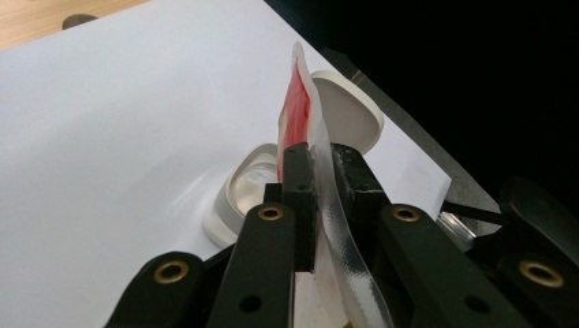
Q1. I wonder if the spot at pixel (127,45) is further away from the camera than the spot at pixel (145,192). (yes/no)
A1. yes

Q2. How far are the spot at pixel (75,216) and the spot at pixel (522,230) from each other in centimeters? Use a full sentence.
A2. A string stretched from the spot at pixel (75,216) to the spot at pixel (522,230) would measure 51.1 cm.

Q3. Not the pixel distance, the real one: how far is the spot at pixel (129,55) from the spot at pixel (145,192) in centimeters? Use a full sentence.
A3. The Euclidean distance from the spot at pixel (129,55) to the spot at pixel (145,192) measures 17.2 cm.

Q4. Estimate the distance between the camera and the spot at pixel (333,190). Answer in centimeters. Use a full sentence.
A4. Measured from the camera, the spot at pixel (333,190) is 8.7 cm away.

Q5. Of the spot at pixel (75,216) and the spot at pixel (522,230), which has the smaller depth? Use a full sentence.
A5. Between the spot at pixel (75,216) and the spot at pixel (522,230), the lens is nearest to the spot at pixel (75,216).

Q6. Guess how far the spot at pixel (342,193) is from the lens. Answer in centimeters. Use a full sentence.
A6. The photo places the spot at pixel (342,193) at a depth of 8.7 cm.

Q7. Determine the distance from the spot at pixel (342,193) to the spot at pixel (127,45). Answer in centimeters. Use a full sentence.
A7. The actual distance between the spot at pixel (342,193) and the spot at pixel (127,45) is close to 36.9 cm.

